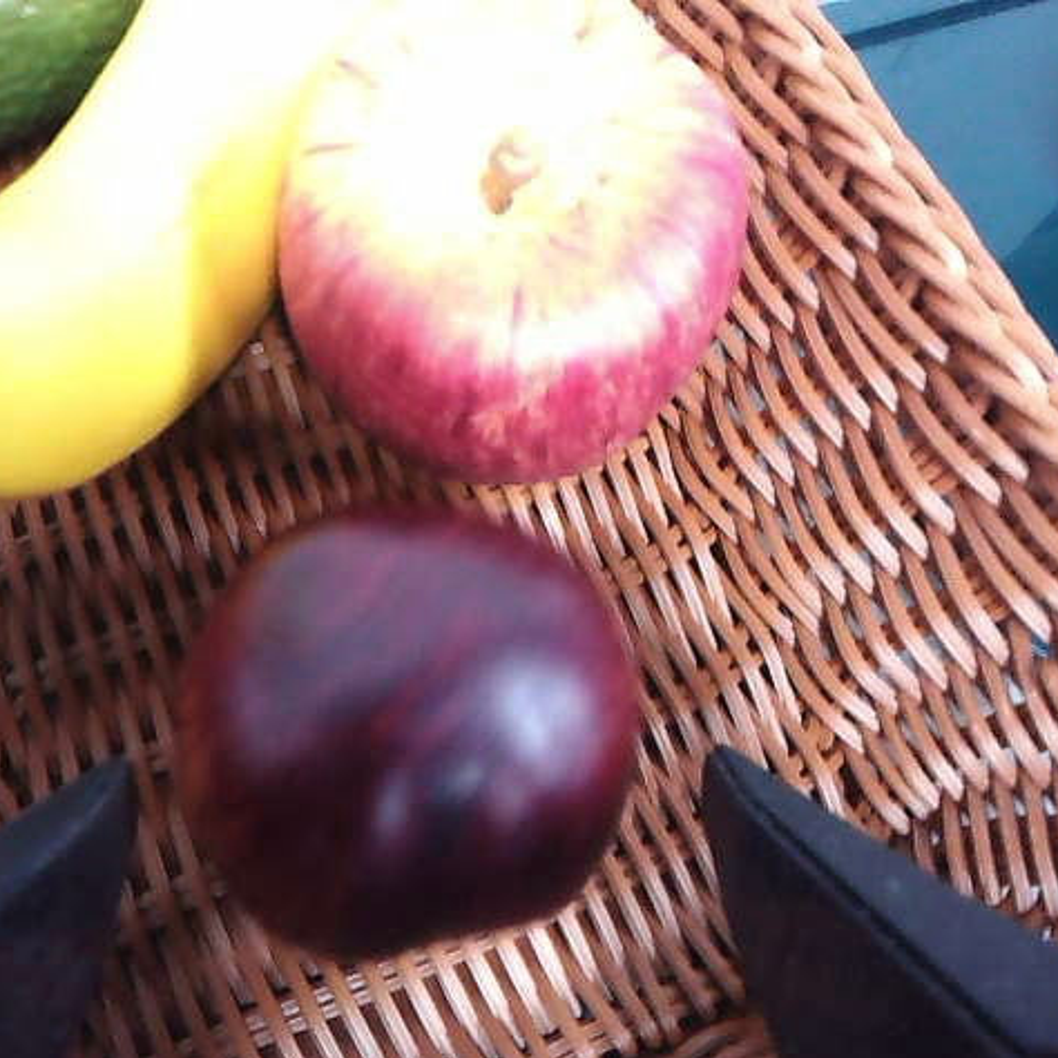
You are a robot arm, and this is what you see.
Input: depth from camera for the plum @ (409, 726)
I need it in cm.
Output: approx. 11.1 centimetres
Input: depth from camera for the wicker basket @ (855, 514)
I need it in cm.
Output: approx. 16.4 centimetres
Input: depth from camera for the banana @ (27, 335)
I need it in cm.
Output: approx. 12.7 centimetres
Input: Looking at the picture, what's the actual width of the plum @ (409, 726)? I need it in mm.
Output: approx. 58 millimetres
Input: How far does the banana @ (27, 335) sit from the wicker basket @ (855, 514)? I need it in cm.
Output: approx. 12.6 centimetres
